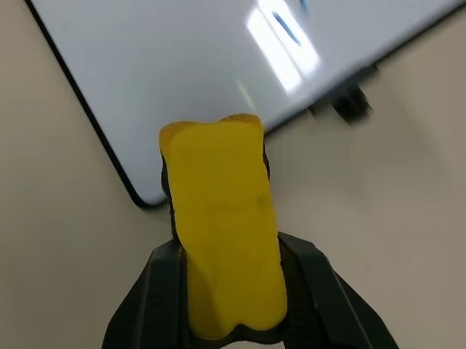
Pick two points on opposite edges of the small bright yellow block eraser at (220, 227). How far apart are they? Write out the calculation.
Real size ≈ 2.4 cm
Opposite edges: (178, 233), (275, 220)
Apparent size = √((275 − 178)² + (233 − 220)²) = 98 px
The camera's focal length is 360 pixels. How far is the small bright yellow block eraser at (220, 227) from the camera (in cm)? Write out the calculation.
Distance = focal length × real size ÷ apparent size = 360 × 2.4 ÷ 98 = 8.8 cm
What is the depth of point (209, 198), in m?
0.090
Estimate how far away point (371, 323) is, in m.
0.065
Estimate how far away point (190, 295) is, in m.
0.081
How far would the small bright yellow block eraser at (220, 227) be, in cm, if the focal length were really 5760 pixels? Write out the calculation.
Distance = focal length × real size ÷ apparent size = 5760 × 2.4 ÷ 98 = 141.1 cm
